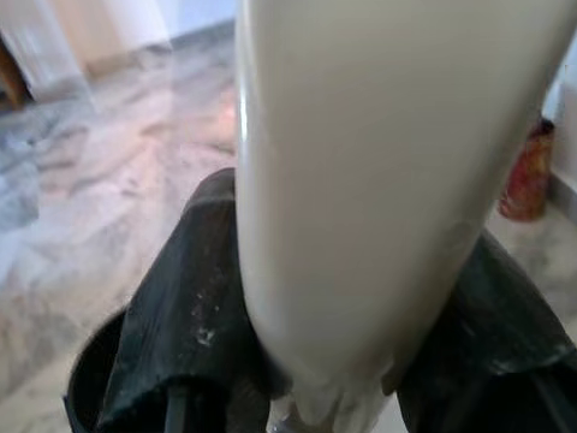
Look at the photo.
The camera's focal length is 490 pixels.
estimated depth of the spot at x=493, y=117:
6 centimeters
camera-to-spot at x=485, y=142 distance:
6 centimeters
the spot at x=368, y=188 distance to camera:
6 centimeters
